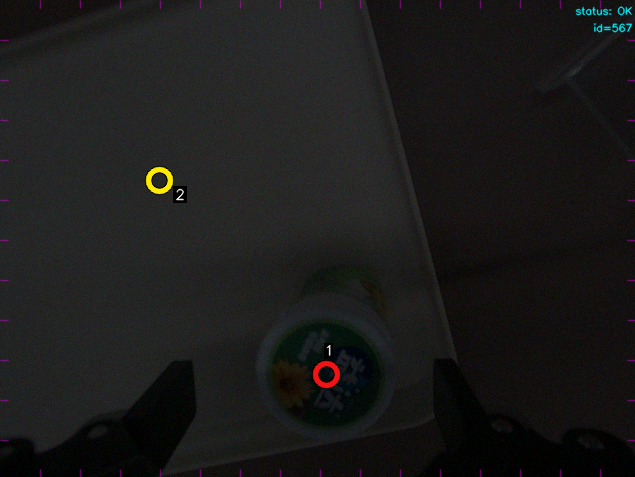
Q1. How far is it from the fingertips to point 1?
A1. 1.0 cm

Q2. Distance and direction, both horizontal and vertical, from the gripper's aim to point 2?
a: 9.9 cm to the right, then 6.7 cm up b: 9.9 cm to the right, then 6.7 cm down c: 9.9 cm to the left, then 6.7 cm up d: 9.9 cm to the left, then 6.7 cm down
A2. c

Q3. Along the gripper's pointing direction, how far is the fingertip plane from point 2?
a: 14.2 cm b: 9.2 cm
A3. b

